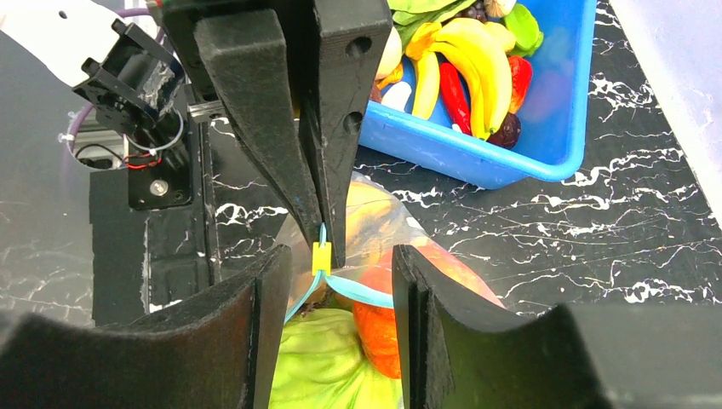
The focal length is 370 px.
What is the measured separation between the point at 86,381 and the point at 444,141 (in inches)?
14.01

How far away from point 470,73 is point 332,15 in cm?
43.9

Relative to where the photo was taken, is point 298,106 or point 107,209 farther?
point 107,209

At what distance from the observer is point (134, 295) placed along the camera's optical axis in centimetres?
39.5

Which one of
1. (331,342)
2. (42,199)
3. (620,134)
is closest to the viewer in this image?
(331,342)

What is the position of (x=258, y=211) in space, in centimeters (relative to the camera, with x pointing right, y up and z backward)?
(-12.4, -0.4, -44.4)

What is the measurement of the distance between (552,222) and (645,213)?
155 mm

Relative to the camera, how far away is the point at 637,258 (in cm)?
50.0

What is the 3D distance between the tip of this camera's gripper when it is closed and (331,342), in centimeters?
9.3

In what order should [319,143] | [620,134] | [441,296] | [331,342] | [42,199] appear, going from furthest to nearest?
[620,134]
[42,199]
[331,342]
[319,143]
[441,296]

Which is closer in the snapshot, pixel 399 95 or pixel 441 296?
pixel 441 296

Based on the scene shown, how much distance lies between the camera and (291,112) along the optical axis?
122 mm

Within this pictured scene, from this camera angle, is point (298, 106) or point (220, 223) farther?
point (220, 223)

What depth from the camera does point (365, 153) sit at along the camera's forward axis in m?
0.490

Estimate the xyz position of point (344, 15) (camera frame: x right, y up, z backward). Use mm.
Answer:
(-5, 53, -101)

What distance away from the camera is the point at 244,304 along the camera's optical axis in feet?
0.300

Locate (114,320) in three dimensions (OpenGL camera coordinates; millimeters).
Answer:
(-260, -118, -384)

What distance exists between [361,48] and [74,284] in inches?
17.15

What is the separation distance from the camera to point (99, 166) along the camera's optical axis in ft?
1.424

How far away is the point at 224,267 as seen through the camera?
0.419m

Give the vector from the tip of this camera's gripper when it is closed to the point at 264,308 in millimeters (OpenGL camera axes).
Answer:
(-20, -12, 43)

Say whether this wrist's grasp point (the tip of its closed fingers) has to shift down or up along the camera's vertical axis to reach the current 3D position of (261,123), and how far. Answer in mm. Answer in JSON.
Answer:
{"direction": "up", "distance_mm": 45}

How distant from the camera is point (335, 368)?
0.211 m

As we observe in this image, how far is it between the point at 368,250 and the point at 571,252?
15.63 inches

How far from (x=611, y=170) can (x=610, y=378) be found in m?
0.623

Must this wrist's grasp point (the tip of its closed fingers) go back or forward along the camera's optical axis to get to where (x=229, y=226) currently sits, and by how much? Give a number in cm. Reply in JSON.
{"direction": "forward", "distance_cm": 28.5}

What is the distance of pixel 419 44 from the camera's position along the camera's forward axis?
0.473 meters
